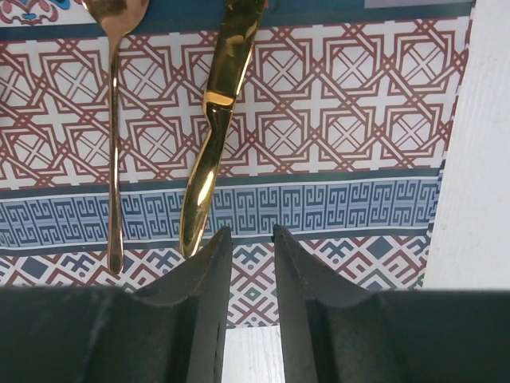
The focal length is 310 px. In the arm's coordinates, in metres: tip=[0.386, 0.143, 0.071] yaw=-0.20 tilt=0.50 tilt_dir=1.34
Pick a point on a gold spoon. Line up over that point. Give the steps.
Gold spoon: pixel (117, 16)
Spot straight below the gripper: (252, 189)
Gap right in the picture: about -0.066 m
Gap up in the picture: about 0.098 m
Picture right, in the arm's axes = (cos(yaw), sin(yaw)) = (cos(-0.20), sin(-0.20)) = (0.980, -0.199)
Picture up, in the arm's axes = (-sin(yaw), cos(yaw)) = (0.199, 0.980)
Move = gap right * picture right + gap up * picture up = -0.066 * (0.980, -0.199) + 0.098 * (0.199, 0.980) = (-0.045, 0.109) m
New position = tip + move = (0.386, 0.143) + (-0.045, 0.109) = (0.341, 0.252) m
Distance to move = sqrt((-0.045)^2 + 0.109^2) = 0.118 m
Lined up before moving (within 0.02 m)? 0.118 >= 0.02, so no
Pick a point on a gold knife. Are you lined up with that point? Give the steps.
Gold knife: pixel (243, 13)
Spot straight below the gripper: (252, 189)
Gap right in the picture: about -0.004 m
Gap up in the picture: about 0.100 m
Picture right, in the arm's axes = (cos(yaw), sin(yaw)) = (cos(-0.20), sin(-0.20)) = (0.980, -0.199)
Picture up, in the arm's axes = (-sin(yaw), cos(yaw)) = (0.199, 0.980)
Move = gap right * picture right + gap up * picture up = -0.004 * (0.980, -0.199) + 0.100 * (0.199, 0.980) = (0.016, 0.099) m
New position = tip + move = (0.386, 0.143) + (0.016, 0.099) = (0.402, 0.242) m
Distance to move = sqrt(0.016^2 + 0.099^2) = 0.100 m
Lined up (within 0.02 m)? 0.100 >= 0.02, so no
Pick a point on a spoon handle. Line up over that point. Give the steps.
Spoon handle: pixel (115, 246)
Spot straight below the gripper: (252, 189)
Gap right in the picture: about -0.096 m
Gap up in the picture: about -0.041 m
Picture right, in the arm's axes = (cos(yaw), sin(yaw)) = (cos(-0.20), sin(-0.20)) = (0.980, -0.199)
Picture up, in the arm's axes = (-sin(yaw), cos(yaw)) = (0.199, 0.980)
Move = gap right * picture right + gap up * picture up = -0.096 * (0.980, -0.199) + (-0.041) * (0.199, 0.980) = (-0.102, -0.021) m
New position = tip + move = (0.386, 0.143) + (-0.102, -0.021) = (0.284, 0.122) m
Distance to move = sqrt((-0.102)^2 + (-0.021)^2) = 0.104 m
Lined up before moving (within 0.02 m)? 0.104 >= 0.02, so no
